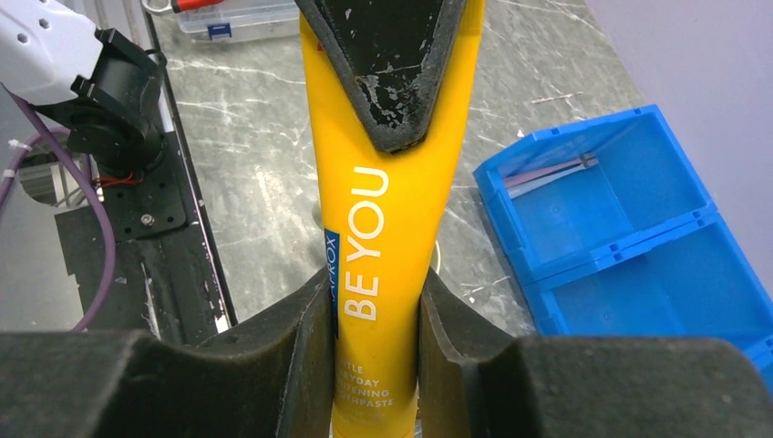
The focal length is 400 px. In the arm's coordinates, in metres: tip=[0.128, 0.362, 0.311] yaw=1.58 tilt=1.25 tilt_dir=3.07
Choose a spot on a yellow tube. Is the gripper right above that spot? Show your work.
Yellow tube: pixel (385, 191)
Going straight down, the gripper lands at: (378, 266)
Error right in the image ≈ -0.009 m
Error up in the image ≈ 0.004 m
Image right, in the arm's axes = (cos(yaw), sin(yaw)) = (cos(1.58), sin(1.58)) = (-0.009, 1.000)
Image up, in the arm's axes = (-sin(yaw), cos(yaw)) = (-1.000, -0.009)
Move = error right × image right + error up × image up = -0.009 × (-0.009, 1.000) + 0.004 × (-1.000, -0.009) = (-0.004, -0.009) m
Goal = tip + move = (0.128, 0.362) + (-0.004, -0.009) = (0.124, 0.353) m
Distance to move = √((-0.004)² + (-0.009)²) = 0.010 m
Lined up (within 0.02 m)? 0.010 < 0.02, so yes
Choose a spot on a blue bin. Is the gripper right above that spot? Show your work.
Blue bin: pixel (623, 253)
Going straight down, the gripper lands at: (378, 266)
Error right in the image ≈ 0.297 m
Error up in the image ≈ 0.077 m
Image right, in the arm's axes = (cos(yaw), sin(yaw)) = (cos(1.58), sin(1.58)) = (-0.009, 1.000)
Image up, in the arm's axes = (-sin(yaw), cos(yaw)) = (-1.000, -0.009)
Move = error right × image right + error up × image up = 0.297 × (-0.009, 1.000) + 0.077 × (-1.000, -0.009) = (-0.080, 0.296) m
Goal = tip + move = (0.128, 0.362) + (-0.080, 0.296) = (0.048, 0.658) m
Distance to move = √((-0.080)² + 0.296²) = 0.307 m
Lined up (within 0.02 m)? 0.307 ≥ 0.02, so no
